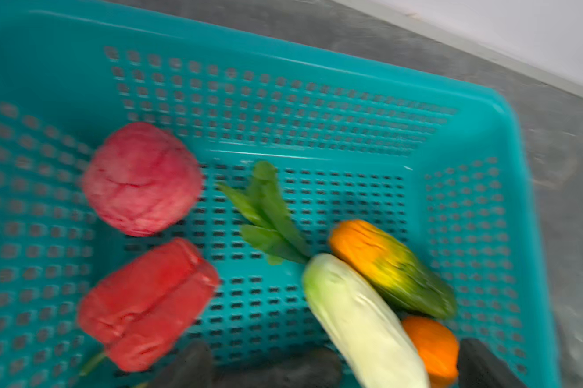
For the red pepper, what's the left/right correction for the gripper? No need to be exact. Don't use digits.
Left by eleven centimetres
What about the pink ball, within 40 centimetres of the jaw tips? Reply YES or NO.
YES
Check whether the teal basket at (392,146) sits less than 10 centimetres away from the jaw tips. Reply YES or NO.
NO
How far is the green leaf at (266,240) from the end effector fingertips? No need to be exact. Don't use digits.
Fifteen centimetres
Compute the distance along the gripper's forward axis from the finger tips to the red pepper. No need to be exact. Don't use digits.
Six centimetres
